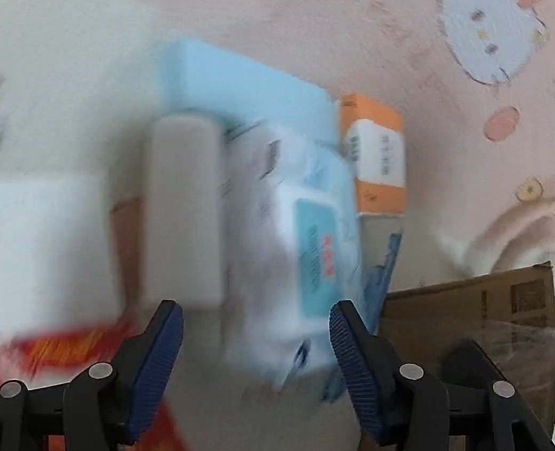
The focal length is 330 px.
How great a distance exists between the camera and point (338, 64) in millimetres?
263

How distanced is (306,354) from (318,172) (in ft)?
0.38

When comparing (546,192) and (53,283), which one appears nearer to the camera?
(53,283)

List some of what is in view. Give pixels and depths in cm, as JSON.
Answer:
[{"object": "orange box", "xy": [379, 156], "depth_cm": 26.7}, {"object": "wipes", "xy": [296, 252], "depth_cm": 19.4}]

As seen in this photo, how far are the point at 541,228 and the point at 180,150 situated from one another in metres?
0.61

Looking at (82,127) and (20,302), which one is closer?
(20,302)

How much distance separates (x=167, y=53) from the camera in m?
0.17

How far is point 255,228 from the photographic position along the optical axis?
0.596 feet

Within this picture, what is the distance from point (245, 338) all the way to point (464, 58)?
0.35 meters

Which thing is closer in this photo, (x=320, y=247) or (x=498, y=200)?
(x=320, y=247)

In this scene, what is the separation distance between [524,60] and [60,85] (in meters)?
0.45

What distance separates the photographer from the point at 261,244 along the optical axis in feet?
0.60

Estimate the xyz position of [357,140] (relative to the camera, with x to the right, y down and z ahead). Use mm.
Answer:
(64, -68, 252)

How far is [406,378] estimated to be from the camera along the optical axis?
7.4 cm

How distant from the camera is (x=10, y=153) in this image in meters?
0.10

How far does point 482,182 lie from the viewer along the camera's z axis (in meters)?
0.43

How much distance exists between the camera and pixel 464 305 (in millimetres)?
268

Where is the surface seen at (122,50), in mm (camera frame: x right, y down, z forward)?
(-86, -98, 150)
